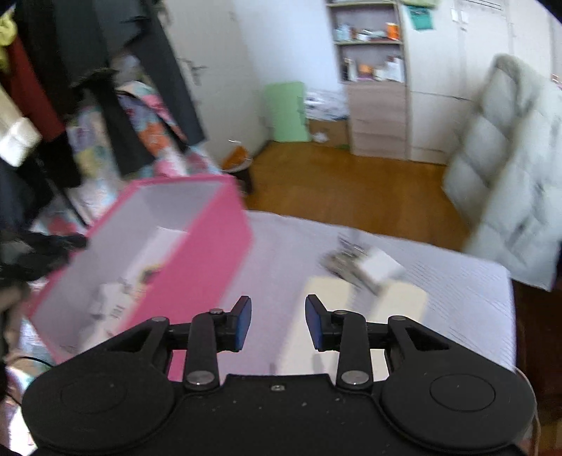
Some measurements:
Question: Taking 91 centimetres as the threshold, is the spot at (208,126) beyond it from the camera?
Answer: Yes.

Question: Give me the range from the camera to the spot at (198,52). Measure in centimeters.
Answer: The photo places the spot at (198,52) at a depth of 143 centimetres.

Question: From this vantage point, how far off is the spot at (370,103)? Measure in centimeters.
Answer: From the viewpoint of this photo, the spot at (370,103) is 159 centimetres away.

Question: What distance separates the spot at (340,287) from the camera? Measure in centimeters.
Answer: Looking through the camera, the spot at (340,287) is about 27 centimetres away.

Question: is the spot at (424,107) behind the flat cream rectangle seen at (397,304) depth-wise
Answer: Yes.

